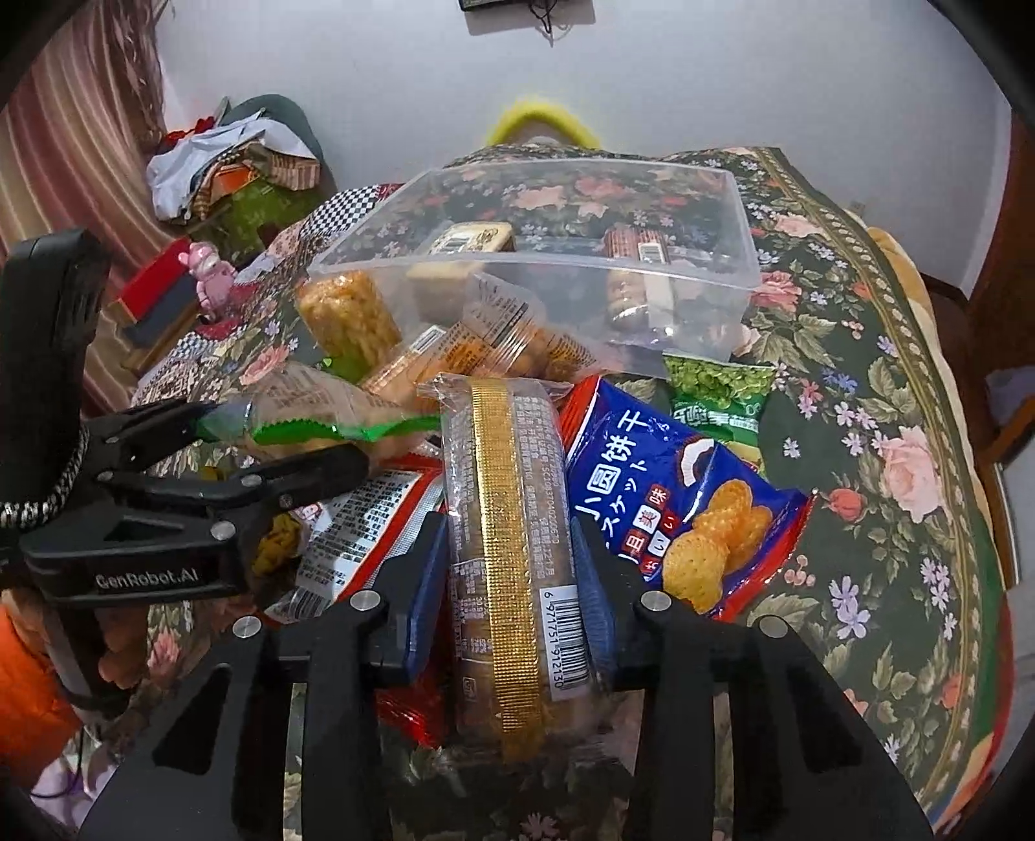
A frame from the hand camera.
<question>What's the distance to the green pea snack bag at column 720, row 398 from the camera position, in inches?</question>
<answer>6.1 in</answer>
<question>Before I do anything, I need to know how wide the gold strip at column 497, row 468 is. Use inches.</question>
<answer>0.4 in</answer>
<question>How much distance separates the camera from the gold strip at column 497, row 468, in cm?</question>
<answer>11.2 cm</answer>
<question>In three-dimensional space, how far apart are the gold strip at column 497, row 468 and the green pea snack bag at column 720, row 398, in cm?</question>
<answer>10.8 cm</answer>
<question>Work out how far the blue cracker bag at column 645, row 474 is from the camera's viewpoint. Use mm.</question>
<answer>123 mm</answer>
